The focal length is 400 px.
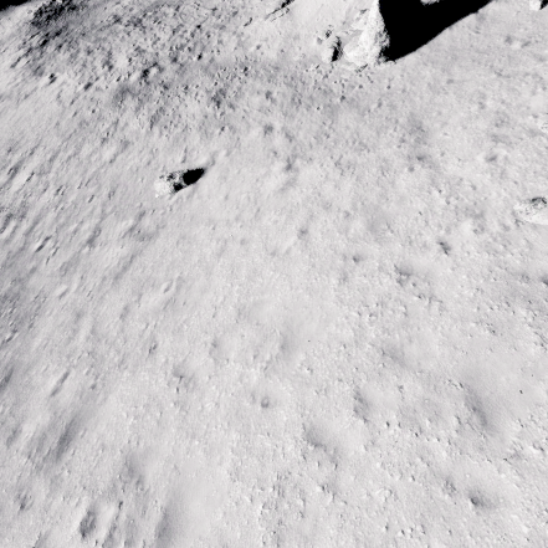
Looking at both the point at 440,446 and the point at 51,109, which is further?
the point at 51,109

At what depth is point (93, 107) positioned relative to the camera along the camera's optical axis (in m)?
25.8

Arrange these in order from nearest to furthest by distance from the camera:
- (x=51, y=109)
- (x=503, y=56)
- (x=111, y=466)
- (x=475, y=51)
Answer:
(x=111, y=466)
(x=503, y=56)
(x=475, y=51)
(x=51, y=109)

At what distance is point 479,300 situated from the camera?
24.3 ft

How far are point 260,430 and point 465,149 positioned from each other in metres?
9.15

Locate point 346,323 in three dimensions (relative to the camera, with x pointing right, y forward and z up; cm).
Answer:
(162, 861, -110)

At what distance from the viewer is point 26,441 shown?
1071 cm

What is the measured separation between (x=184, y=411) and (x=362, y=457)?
4.30 meters

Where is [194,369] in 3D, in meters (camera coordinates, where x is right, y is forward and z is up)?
(-1.87, 9.81, -2.32)

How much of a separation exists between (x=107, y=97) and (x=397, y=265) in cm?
2397

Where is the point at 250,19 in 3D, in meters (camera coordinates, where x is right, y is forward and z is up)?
(-1.35, 25.67, 16.06)

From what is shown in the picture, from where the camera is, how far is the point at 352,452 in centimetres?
662

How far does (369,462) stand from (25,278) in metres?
15.6

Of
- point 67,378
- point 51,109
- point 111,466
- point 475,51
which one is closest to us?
point 111,466

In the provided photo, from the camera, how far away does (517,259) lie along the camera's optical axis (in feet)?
25.0

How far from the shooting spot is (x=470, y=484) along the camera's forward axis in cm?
546

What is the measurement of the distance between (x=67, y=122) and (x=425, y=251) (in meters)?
24.5

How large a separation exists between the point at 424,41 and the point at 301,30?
792 cm

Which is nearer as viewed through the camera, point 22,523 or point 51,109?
point 22,523

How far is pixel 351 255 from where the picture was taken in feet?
33.0

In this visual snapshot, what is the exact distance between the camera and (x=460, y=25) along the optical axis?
50.8ft

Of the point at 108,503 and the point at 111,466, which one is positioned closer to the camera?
the point at 108,503

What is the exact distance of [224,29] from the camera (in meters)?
26.7
